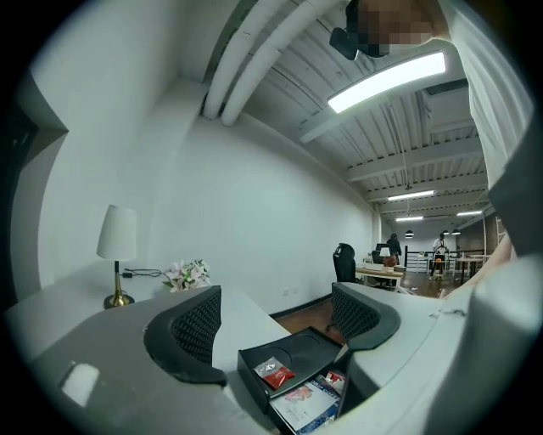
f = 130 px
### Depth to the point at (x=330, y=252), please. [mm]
About 2074 millimeters

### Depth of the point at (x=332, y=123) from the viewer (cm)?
About 129 centimeters

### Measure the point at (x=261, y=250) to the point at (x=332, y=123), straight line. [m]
About 1.75 meters

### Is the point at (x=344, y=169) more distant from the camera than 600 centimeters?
No

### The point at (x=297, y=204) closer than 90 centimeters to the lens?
No

